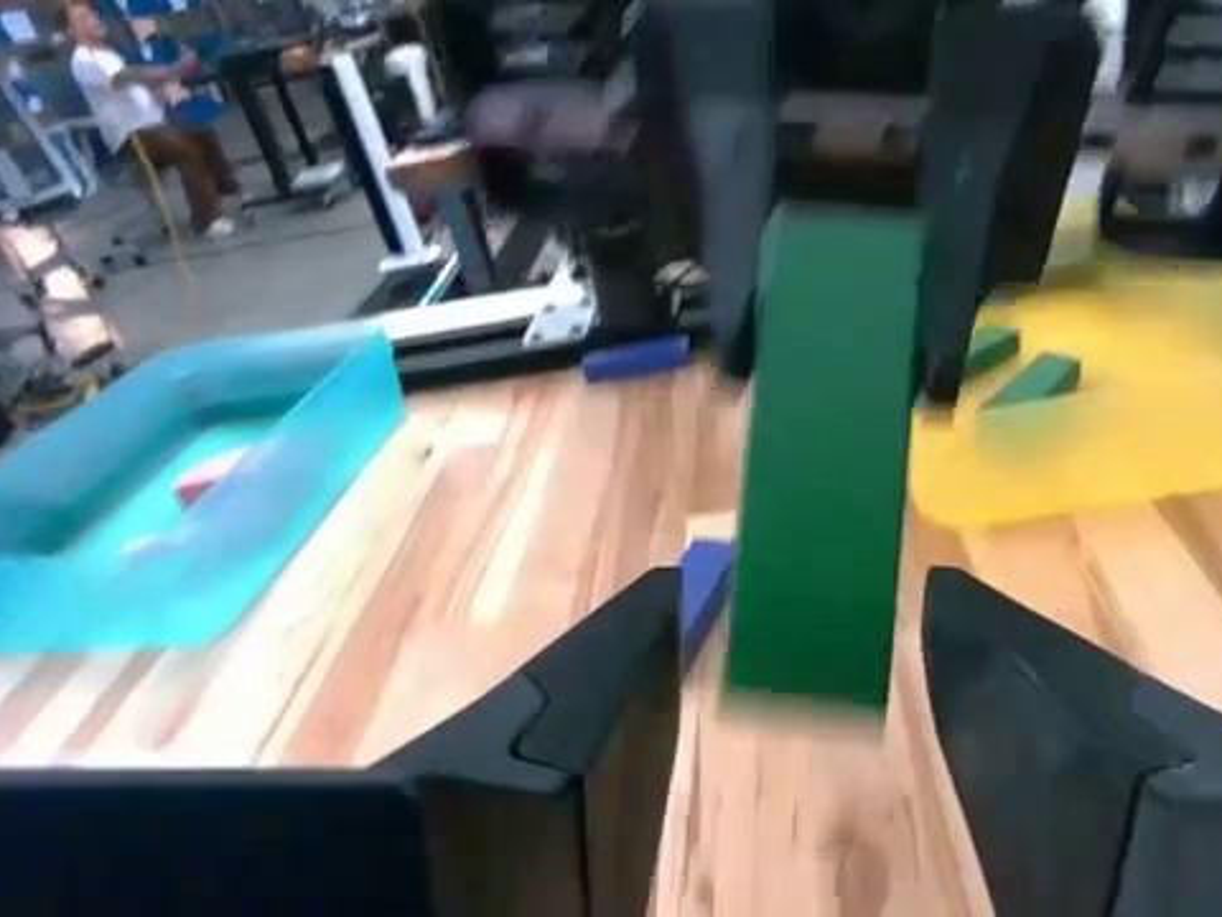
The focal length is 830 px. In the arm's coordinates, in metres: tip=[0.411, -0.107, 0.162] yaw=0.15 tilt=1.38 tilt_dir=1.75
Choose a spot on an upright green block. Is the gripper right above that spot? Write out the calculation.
Upright green block: at (823, 459)
Going straight down, the gripper lands at: (812, 609)
Error right in the image ≈ 0.004 m
Error up in the image ≈ 0.015 m
Image right, in the arm's axes = (cos(yaw), sin(yaw)) = (cos(0.15), sin(0.15)) = (0.989, 0.149)
Image up, in the arm's axes = (-sin(yaw), cos(yaw)) = (-0.149, 0.989)
Move = error right × image right + error up × image up = 0.004 × (0.989, 0.149) + 0.015 × (-0.149, 0.989) = (0.002, 0.015) m
Goal = tip + move = (0.411, -0.107) + (0.002, 0.015) = (0.413, -0.092) m
Distance to move = √(0.002² + 0.015²) = 0.015 m
Lined up (within 0.02 m)? 0.015 < 0.02, so yes
